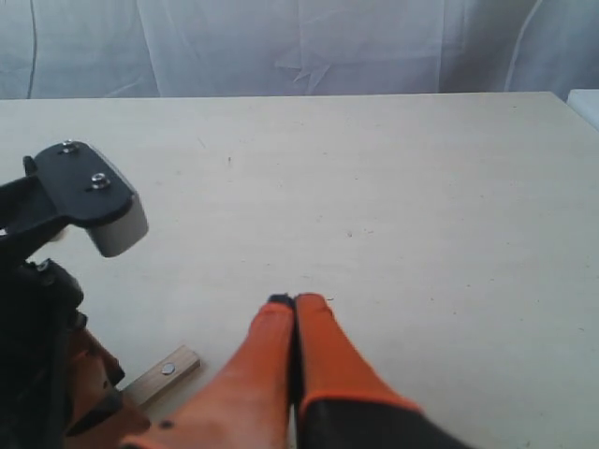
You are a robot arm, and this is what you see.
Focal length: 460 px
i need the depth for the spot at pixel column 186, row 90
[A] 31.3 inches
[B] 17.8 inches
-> [A]
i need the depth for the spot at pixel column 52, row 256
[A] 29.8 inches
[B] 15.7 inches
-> [B]
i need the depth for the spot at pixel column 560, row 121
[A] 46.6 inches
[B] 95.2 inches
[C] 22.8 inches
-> [C]
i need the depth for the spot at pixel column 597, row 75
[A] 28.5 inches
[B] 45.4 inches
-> [A]
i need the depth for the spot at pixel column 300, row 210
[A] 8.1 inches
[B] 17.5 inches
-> [B]
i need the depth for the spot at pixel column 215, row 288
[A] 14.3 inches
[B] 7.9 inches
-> [A]
